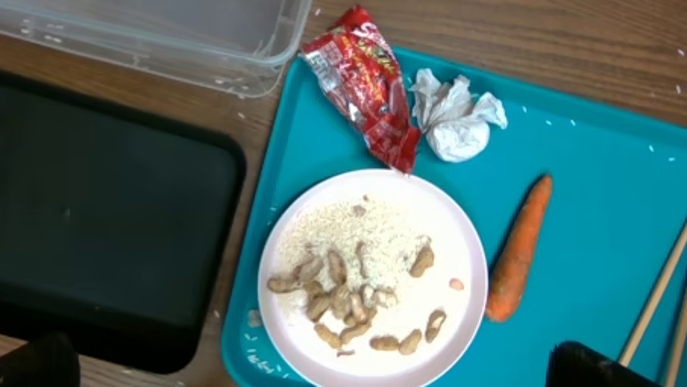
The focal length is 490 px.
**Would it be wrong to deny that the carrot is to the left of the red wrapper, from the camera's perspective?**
No.

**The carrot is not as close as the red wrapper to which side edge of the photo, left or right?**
Left.

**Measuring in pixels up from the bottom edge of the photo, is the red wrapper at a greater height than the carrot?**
Yes.

